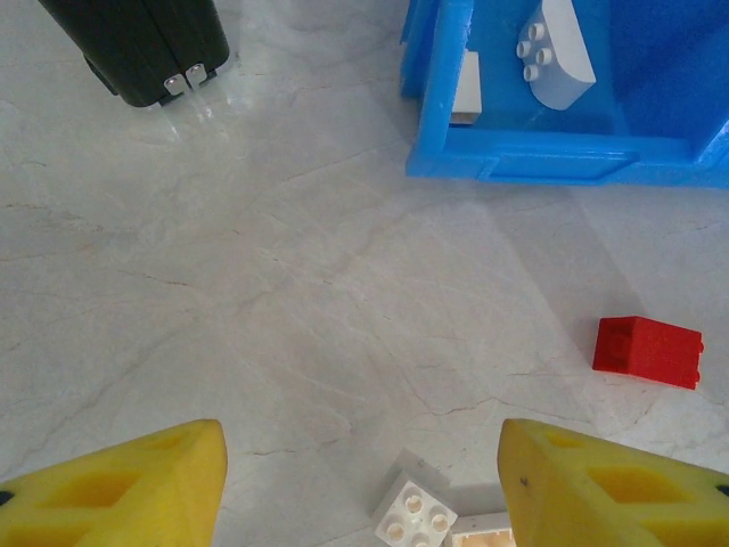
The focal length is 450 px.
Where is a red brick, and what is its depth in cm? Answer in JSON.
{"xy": [648, 350], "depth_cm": 23.4}
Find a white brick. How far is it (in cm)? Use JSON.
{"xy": [412, 516], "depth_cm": 22.4}
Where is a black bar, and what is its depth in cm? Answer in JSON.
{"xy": [142, 47], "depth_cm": 20.4}
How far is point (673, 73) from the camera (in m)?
0.238
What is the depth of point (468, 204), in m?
0.270
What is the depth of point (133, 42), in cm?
19.8
